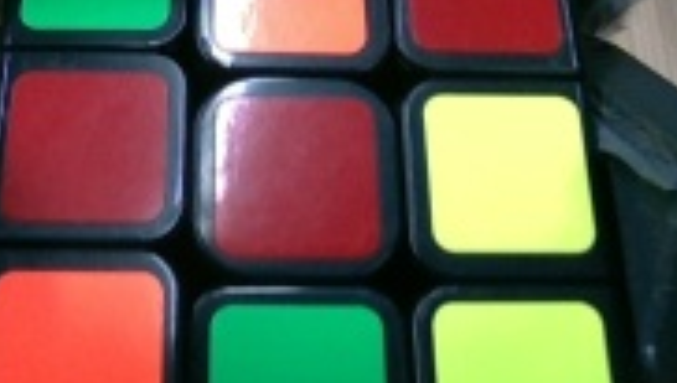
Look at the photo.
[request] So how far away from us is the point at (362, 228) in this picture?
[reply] approximately 8 cm
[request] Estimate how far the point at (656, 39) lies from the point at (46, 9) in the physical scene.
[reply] approximately 20 cm
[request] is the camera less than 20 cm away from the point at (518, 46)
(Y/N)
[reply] Y
